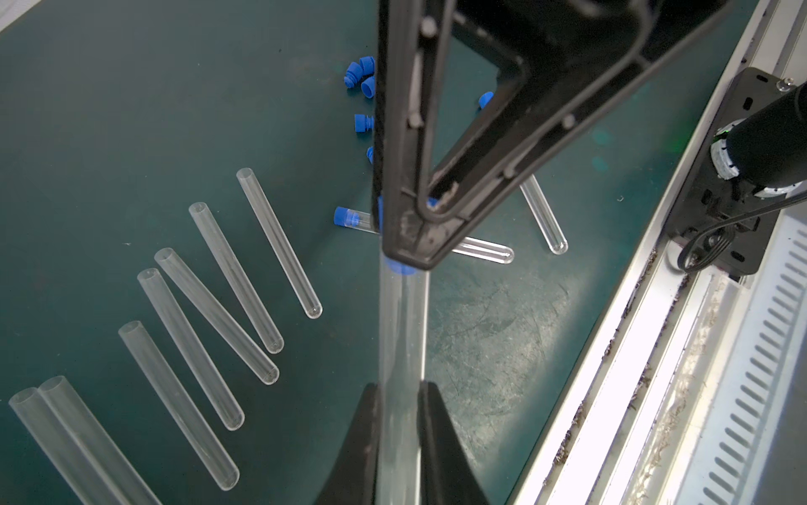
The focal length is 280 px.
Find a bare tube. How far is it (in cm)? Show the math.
Position in the image: (166, 256)
Edge pixels: (159, 250), (275, 381)
Apparent span = √((275 − 159)² + (381 − 250)²) = 175 px
Real span ≈ 15.5 cm
Depth = focal length × real span / apparent span = 280 × 15.5 / 175 = 24.8 cm
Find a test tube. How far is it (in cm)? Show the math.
Position in the image: (250, 186)
Edge pixels: (242, 168), (317, 317)
Apparent span = √((317 − 242)² + (317 − 168)²) = 167 px
Real span ≈ 15.6 cm
Depth = focal length × real span / apparent span = 280 × 15.6 / 167 = 26.2 cm
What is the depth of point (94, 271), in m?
0.253
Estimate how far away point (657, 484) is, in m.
0.202
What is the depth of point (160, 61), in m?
0.314
